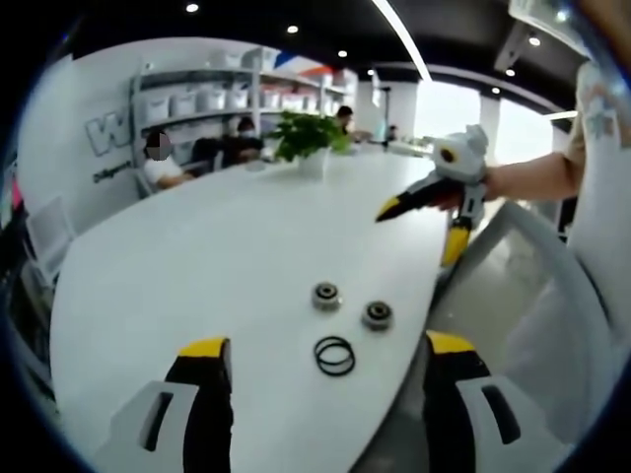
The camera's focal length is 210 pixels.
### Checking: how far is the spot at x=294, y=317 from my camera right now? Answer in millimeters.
269

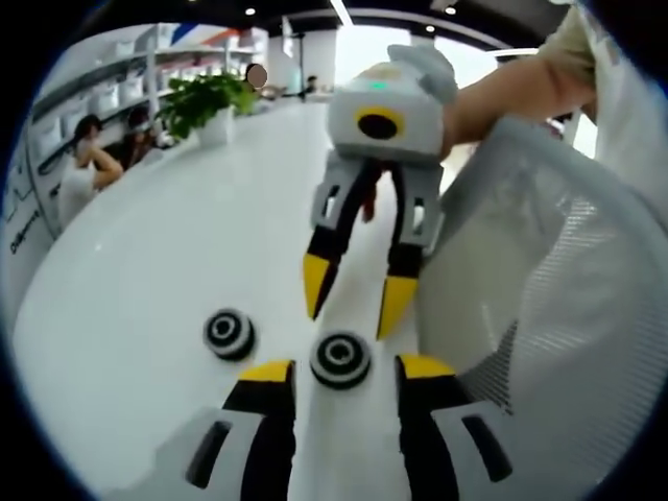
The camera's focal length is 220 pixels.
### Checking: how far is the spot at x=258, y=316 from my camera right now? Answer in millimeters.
181

